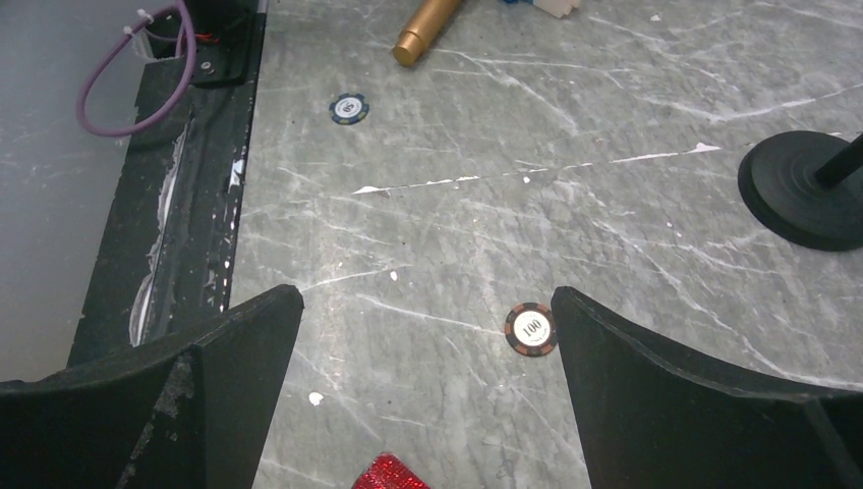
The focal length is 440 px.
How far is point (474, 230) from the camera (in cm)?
36.8
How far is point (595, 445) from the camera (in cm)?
10.9
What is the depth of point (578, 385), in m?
0.122
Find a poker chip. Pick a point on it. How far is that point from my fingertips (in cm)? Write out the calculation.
Where the fingertips would meet: at (422, 298), depth ≈ 14.9 cm
Poker chip: at (528, 326), depth ≈ 32.6 cm
Ahead = object depth - fingertip depth = 32.6 - 14.9 = 17.7 cm
Right of the fingertips ≈ 7.2 cm
Down from the fingertips ≈ 4.3 cm
Total distance = sqrt(ahead^2 + right^2 + down^2) = sqrt(17.7^2 + 7.2^2 + 4.3^2) = 19.6 cm
